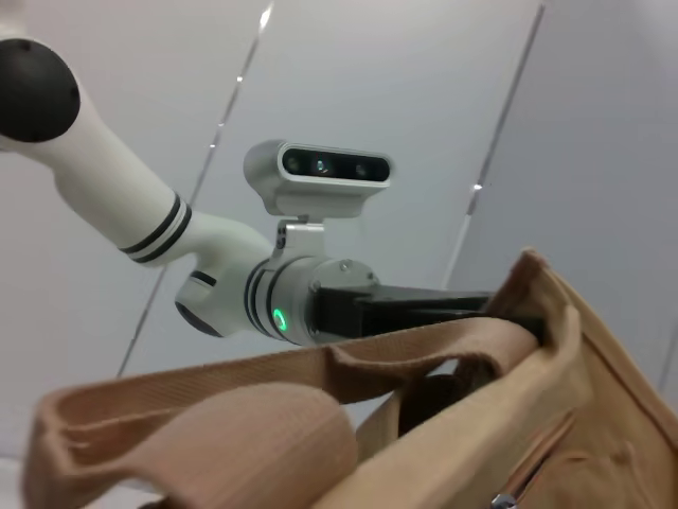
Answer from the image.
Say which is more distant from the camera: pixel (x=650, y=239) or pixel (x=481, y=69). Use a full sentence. Out of pixel (x=650, y=239) and pixel (x=481, y=69), the one further from the camera is pixel (x=481, y=69).
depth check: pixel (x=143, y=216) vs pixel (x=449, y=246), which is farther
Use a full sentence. Of pixel (x=143, y=216) and pixel (x=449, y=246), the camera is farther from pixel (x=449, y=246).
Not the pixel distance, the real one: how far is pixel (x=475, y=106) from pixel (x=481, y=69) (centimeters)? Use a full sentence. The distance of pixel (x=475, y=106) from pixel (x=481, y=69) is about 5.9 centimetres.
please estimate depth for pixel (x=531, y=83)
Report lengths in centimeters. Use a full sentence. Pixel (x=531, y=83) is at a depth of 103.1 centimetres.
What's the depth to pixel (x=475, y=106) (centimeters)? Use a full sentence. Relative to the camera, pixel (x=475, y=106) sits at a depth of 101.9 centimetres.
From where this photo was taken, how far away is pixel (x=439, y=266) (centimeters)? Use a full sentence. By my estimate, pixel (x=439, y=266) is 101.2 centimetres from the camera.
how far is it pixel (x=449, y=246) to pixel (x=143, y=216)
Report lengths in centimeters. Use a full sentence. distance from pixel (x=449, y=246) to pixel (x=143, y=216) is roughly 65.5 centimetres
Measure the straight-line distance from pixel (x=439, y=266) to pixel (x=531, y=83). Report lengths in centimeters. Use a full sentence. As the crow flies, pixel (x=439, y=266) to pixel (x=531, y=83) is 32.8 centimetres.
